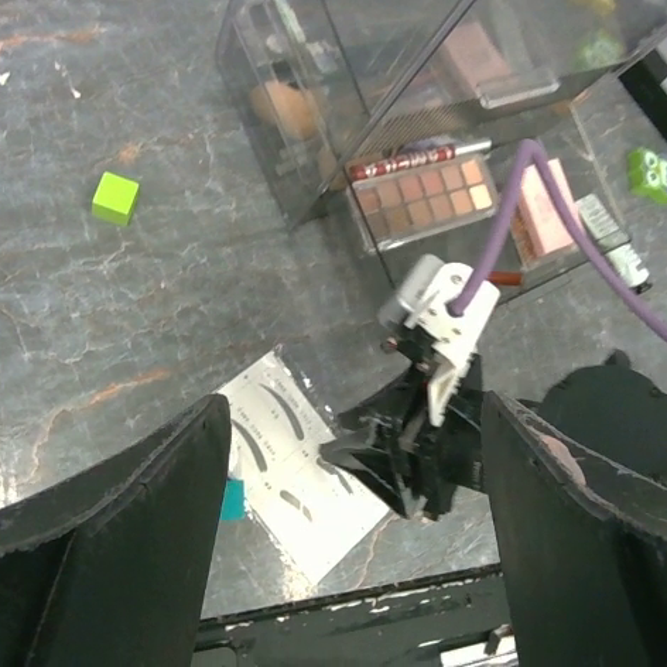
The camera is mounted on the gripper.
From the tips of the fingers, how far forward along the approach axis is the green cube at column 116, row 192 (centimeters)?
25.8 cm.
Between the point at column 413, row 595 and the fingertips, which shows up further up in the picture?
The fingertips.
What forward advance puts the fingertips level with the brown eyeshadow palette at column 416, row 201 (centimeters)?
29.6 cm forward.
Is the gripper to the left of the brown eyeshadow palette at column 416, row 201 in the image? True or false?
True.
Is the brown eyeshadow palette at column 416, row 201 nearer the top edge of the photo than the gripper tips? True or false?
True.
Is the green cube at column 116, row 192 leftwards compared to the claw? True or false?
True.
